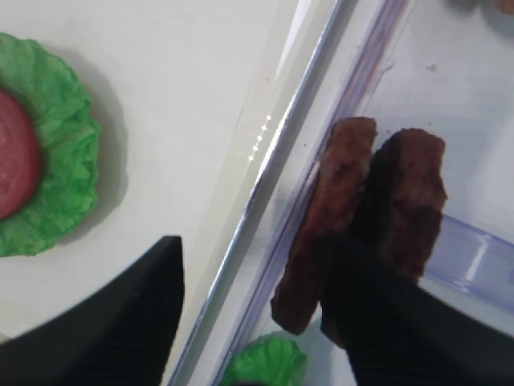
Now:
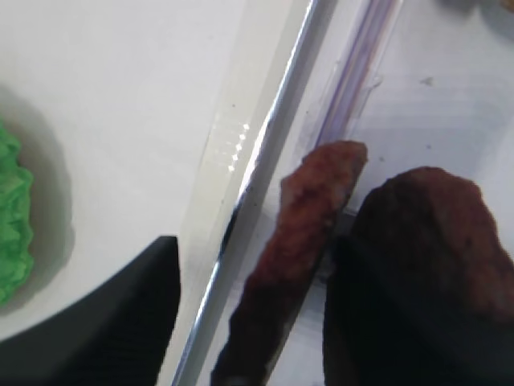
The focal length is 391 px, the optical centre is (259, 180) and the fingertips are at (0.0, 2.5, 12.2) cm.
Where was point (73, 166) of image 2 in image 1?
[130, 121]
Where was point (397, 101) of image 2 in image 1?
[405, 83]
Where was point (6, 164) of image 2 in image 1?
[81, 115]
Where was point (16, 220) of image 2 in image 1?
[87, 162]
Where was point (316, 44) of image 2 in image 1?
[340, 32]
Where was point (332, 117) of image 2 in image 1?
[350, 93]
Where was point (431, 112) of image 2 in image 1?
[434, 94]
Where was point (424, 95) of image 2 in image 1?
[429, 80]
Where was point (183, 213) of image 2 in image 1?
[220, 167]
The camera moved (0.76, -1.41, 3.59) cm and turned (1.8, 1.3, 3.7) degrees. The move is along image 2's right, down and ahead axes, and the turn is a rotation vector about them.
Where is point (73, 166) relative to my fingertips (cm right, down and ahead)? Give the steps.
In image 1: (130, 121)
Lens distortion: small
With the camera's turn undone = (130, 121) rotated by (-1.8, -1.3, -3.7) degrees = (117, 142)
Parallax in x = 117 - 73 = 44 px
Pixels from centre = 117 - 259 = -142 px
Depth = (focal length * move right - pixels from centre * move ahead) / parallax = (391 * 0.76 - (-142) * 3.59) / 44 = (297.16 - (-509.78)) / 44 = 806.94 / 44 = 18.3 cm
Right of the camera = (x - centre x) * depth / focal length = (73 - 259) * 18.3 / 391 = -8.7 cm
Down from the camera = (y - centre y) * depth / focal length = (166 - 180) * 18.3 / 391 = -0.7 cm
From the fingertips = (right, down, depth) - fingertips = (-8.7, -0.7, 18.3) - (0.0, 2.5, 12.2) = (-8.7, -3.2, 6.1) cm
Would the fingertips close on that exact spot? no
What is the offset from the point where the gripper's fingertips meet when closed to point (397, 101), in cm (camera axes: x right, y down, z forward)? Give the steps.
In image 1: (405, 83)
Lens distortion: small
With the camera's turn undone = (405, 83) rotated by (-1.8, -1.3, -3.7) degrees = (388, 88)
Parallax in y = 88 - 101 = -13 px
Pixels from centre = 88 - 180 = -92 px
Depth = (focal length * move down - pixels from centre * move ahead) / parallax = (391 * (-1.41) - (-92) * 3.59) / (-13) = (-551.31 - (-330.28)) / (-13) = -221.03 / (-13) = 17.0 cm
Right of the camera = (x - centre x) * depth / focal length = (397 - 259) * 17.0 / 391 = 6.0 cm
Down from the camera = (y - centre y) * depth / focal length = (101 - 180) * 17.0 / 391 = -3.4 cm
From the fingertips = (right, down, depth) - fingertips = (6.0, -3.4, 17.0) - (0.0, 2.5, 12.2) = (6.0, -5.9, 4.8) cm
Would the fingertips close on that exact spot? no
